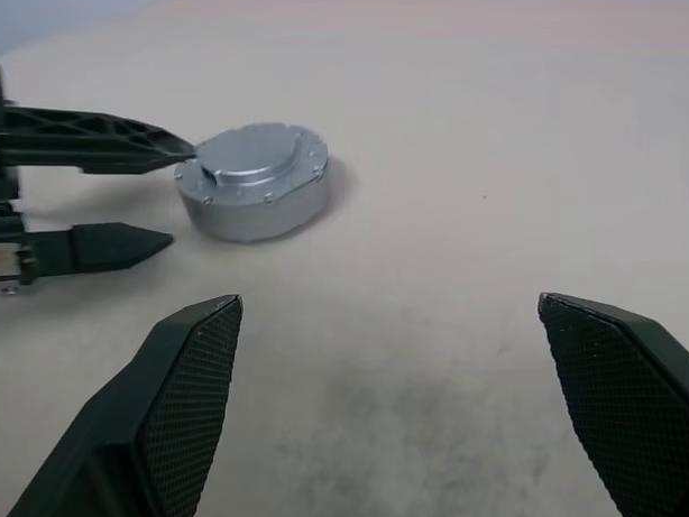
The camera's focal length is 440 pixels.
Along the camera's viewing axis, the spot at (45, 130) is 18.4 centimetres out.
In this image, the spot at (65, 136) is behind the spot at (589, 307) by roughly 10.0 centimetres.
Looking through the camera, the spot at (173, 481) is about 6.4 centimetres away.
